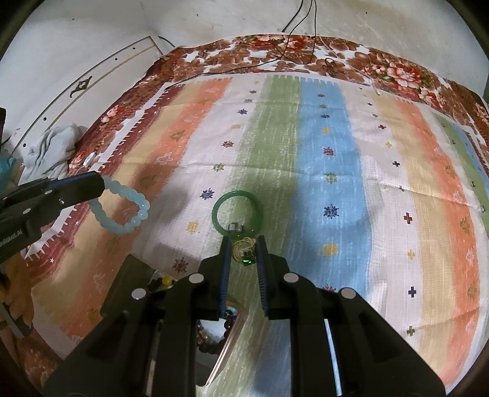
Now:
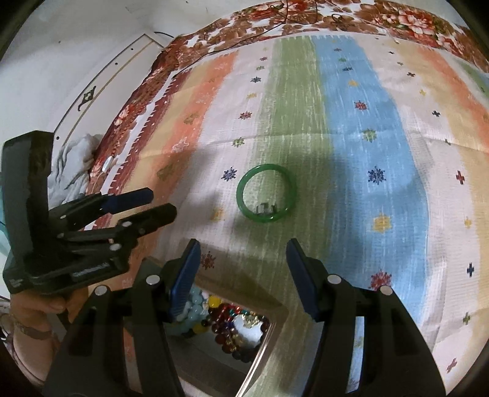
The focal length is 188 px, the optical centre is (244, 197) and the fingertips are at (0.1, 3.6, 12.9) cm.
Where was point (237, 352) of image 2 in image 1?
[203, 345]
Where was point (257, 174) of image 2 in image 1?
[231, 198]
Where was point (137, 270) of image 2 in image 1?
[118, 267]
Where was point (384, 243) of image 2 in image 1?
[330, 265]
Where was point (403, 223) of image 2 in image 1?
[349, 250]
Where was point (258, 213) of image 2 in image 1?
[229, 230]
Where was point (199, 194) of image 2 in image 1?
[177, 207]
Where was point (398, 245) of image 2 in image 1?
[343, 267]
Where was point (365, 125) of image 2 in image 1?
[328, 169]
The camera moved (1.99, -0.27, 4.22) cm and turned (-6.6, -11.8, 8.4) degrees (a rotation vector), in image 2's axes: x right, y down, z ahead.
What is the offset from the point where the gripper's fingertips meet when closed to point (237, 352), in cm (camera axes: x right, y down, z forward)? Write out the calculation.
Same point in image 1: (203, 345)
Lens distortion: large, but it mostly cancels out here
Without the rotation = (203, 345) rotated by (6.6, 11.8, -8.4) degrees = (262, 313)
Disparity in y = 313 - 352 = -39 px
Pixels from centre = 313 - 197 = 116 px
Depth = (focal length · move down - pixels from centre · move ahead) / disparity = (188 · (-0.27) - 116 · 4.22) / (-39) = (-50.76 - 489.52) / (-39) = -540.28 / (-39) = 13.9 cm
Right of the camera ≈ -0.7 cm
Down from the camera ≈ 15.3 cm
Offset = (right, down, depth) - fingertips = (-0.7, 15.3, 13.9) - (0.1, 3.6, 12.9) = (-0.8, 11.7, 1.0) cm
Between the fingers? no
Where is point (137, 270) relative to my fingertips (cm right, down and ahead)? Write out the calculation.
Same point in image 1: (118, 267)
Lens distortion: too large to triangulate
Depth ≈ 24.1 cm
Right of the camera ≈ -16.6 cm
Down from the camera ≈ 11.3 cm
Offset = (right, down, depth) - fingertips = (-16.6, 11.3, 24.1) - (0.1, 3.6, 12.9) = (-16.7, 7.7, 11.2) cm
Between the fingers? no
